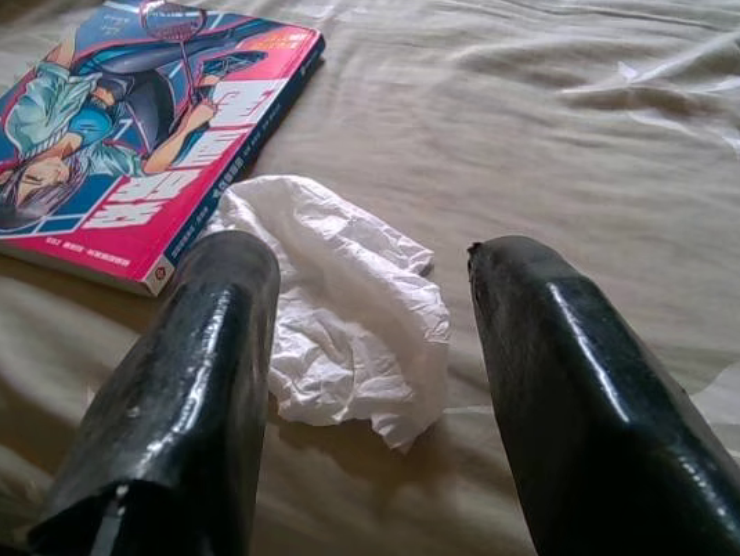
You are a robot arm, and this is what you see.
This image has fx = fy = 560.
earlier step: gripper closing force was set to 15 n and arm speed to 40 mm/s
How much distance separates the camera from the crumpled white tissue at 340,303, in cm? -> 23.7 centimetres.
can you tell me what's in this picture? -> a crumpled white tissue lies on a beige cloth between two shiny black gripper fingers, with a colourful comic-style book at the upper left.
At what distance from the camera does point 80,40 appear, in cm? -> 35.0 centimetres.
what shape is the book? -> it's a rectangular block with flat covers.
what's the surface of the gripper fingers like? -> they look smooth and glossy, with bright streaks of reflected light.
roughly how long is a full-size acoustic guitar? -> about 1 metre
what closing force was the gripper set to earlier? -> 15 n
